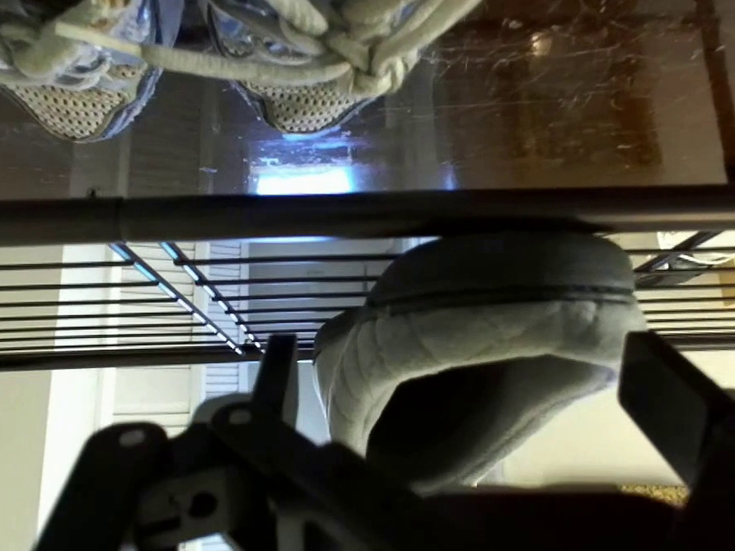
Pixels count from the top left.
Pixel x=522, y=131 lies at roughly 44.2 cm from the camera.
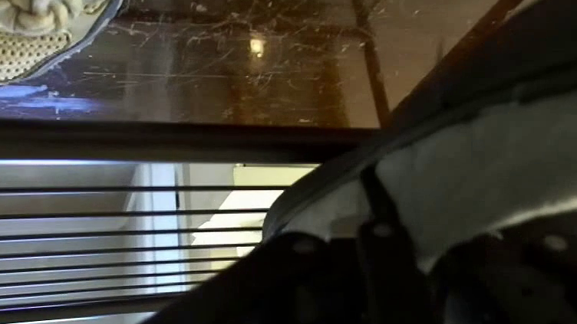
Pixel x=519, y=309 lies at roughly 9.4 cm from the camera.
